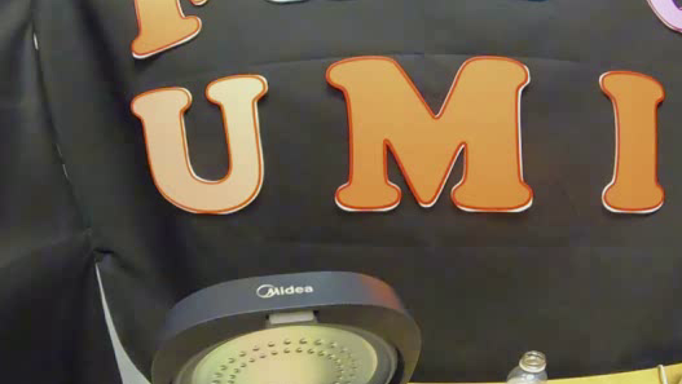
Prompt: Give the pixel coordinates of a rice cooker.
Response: (285, 380)

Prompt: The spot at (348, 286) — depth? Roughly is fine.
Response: About 29cm

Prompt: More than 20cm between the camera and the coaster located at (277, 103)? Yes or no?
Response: Not in this picture

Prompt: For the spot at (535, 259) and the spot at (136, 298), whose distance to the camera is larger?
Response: The spot at (136, 298)

